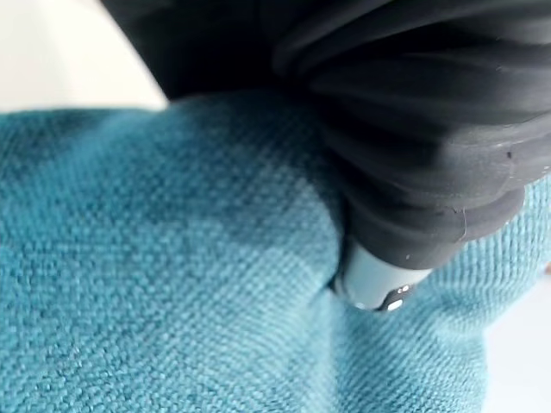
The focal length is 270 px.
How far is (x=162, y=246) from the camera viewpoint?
0.07 m

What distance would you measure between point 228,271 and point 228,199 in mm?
18

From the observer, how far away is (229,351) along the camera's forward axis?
68mm

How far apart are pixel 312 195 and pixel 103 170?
0.05 metres

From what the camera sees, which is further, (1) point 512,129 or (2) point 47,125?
(2) point 47,125

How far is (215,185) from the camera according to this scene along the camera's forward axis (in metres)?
0.07

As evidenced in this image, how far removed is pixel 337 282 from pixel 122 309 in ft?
0.18

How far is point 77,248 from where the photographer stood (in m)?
0.07

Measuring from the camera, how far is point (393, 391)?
0.08 m

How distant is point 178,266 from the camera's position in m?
0.07

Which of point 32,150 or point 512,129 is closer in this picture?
point 512,129

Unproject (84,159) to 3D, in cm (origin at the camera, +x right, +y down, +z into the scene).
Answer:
(-4.7, -1.1, 6.8)

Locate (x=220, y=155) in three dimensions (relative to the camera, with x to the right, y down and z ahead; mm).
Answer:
(-13, -12, 67)

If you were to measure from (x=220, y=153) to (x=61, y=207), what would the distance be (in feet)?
0.13

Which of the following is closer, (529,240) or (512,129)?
(512,129)

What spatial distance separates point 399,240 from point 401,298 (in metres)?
0.03

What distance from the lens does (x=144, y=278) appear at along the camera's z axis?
0.06 m

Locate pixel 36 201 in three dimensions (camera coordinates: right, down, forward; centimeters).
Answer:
(-5.7, -0.1, 6.6)

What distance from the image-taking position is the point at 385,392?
0.08 m

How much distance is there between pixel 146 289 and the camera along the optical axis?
0.06 meters
